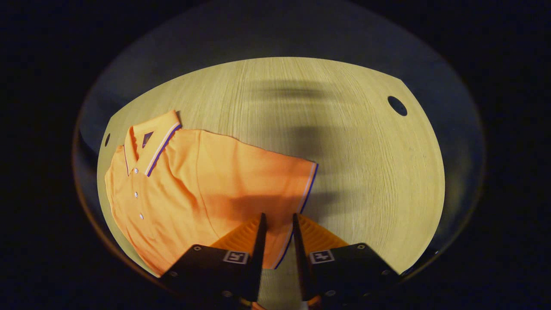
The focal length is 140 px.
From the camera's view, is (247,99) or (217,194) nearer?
(217,194)

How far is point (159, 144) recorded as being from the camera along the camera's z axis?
0.490ft

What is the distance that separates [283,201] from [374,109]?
0.205 m

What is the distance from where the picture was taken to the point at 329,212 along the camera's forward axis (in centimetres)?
12.8

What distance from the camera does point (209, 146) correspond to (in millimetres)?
153

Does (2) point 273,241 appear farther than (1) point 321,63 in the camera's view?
No

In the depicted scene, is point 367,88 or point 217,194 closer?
point 217,194

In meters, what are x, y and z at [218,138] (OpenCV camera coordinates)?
(-0.071, -0.028, 0.157)

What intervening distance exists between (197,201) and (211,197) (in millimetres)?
20

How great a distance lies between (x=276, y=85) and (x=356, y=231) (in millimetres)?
247

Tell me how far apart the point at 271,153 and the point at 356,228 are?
0.139 meters

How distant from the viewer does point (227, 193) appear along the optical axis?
0.139 m

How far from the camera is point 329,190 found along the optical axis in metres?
0.135

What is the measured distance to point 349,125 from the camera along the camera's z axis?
0.158 m

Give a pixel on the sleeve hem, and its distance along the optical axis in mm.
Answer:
(311, 181), 140 mm

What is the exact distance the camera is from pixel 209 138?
157 millimetres

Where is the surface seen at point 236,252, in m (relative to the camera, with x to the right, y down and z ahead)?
(-0.024, 0.065, 0.063)

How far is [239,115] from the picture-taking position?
0.167m
